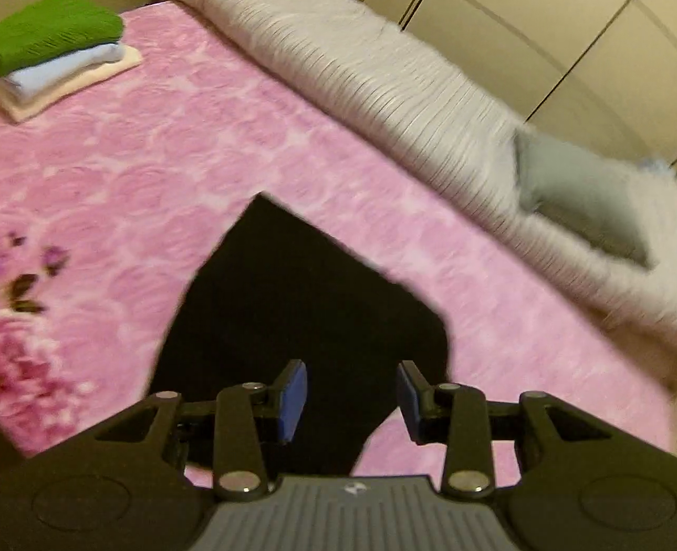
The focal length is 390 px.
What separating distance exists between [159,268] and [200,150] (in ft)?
0.834

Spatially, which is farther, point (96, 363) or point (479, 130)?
point (479, 130)

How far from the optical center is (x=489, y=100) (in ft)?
3.601

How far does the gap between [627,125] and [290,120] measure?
175.6 cm

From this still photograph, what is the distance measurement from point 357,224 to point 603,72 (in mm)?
1680

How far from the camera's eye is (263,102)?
775 millimetres

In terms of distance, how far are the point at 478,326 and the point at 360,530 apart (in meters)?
0.692

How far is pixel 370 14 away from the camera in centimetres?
108.7

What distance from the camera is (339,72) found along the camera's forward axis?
2.578 ft

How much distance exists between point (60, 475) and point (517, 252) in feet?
2.935

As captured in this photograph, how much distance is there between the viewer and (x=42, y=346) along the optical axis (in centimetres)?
35.8

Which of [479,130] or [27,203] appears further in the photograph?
[479,130]

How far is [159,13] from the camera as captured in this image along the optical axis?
2.674 ft

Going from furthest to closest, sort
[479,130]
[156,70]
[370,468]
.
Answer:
[479,130]
[156,70]
[370,468]

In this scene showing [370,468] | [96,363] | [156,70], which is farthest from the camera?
[156,70]

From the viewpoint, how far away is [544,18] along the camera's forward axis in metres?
1.380

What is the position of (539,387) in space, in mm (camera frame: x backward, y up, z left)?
(-676, -217, -388)

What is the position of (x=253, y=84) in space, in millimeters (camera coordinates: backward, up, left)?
(-798, 426, 193)

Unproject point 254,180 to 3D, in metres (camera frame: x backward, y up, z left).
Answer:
(-0.651, 0.161, 0.143)

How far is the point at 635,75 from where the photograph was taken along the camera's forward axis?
131.5 cm

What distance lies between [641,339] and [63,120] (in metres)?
1.413

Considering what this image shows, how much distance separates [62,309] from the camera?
0.395 meters
